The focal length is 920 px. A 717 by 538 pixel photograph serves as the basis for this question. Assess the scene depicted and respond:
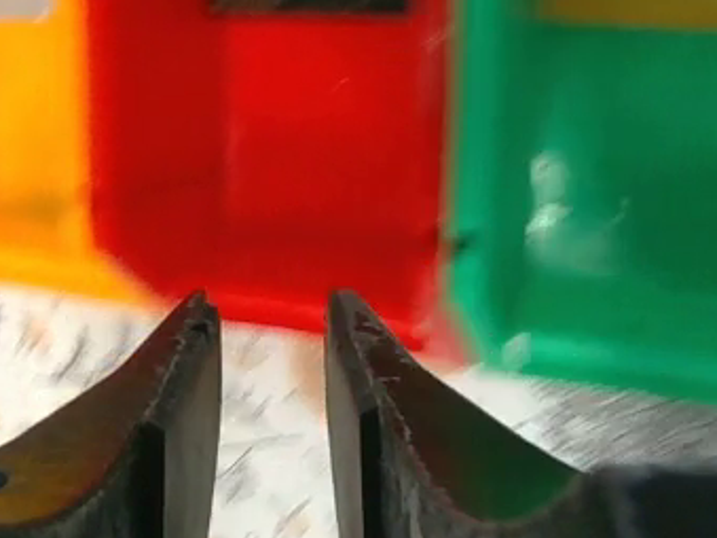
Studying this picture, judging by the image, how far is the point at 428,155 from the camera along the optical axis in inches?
10.09

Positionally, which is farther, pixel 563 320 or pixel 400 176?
pixel 400 176

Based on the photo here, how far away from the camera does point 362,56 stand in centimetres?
32.6

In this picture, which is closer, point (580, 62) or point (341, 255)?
point (580, 62)

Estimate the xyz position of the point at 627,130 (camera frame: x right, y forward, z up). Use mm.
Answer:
(87, 304, 46)

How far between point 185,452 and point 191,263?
0.822 feet

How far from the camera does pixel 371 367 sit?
0.107m

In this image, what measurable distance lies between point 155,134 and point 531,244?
0.136 meters

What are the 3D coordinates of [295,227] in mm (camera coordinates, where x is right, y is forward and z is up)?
(-25, 354, 16)

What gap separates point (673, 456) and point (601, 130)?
0.117m

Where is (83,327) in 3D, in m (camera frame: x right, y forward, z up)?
(-0.126, 0.411, -0.026)

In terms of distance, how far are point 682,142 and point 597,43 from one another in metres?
0.042

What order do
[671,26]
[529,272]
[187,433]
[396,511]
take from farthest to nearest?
[529,272]
[671,26]
[187,433]
[396,511]

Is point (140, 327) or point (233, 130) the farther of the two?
point (140, 327)

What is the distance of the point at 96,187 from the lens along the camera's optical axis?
0.290 metres

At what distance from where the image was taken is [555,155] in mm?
314

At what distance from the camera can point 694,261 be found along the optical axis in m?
0.309

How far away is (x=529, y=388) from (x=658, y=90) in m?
0.116

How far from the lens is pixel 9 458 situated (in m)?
0.080

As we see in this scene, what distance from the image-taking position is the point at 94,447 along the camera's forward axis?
8.2cm

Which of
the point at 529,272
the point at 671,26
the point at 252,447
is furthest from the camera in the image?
the point at 252,447

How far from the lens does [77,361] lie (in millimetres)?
417

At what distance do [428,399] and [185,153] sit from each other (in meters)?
0.249
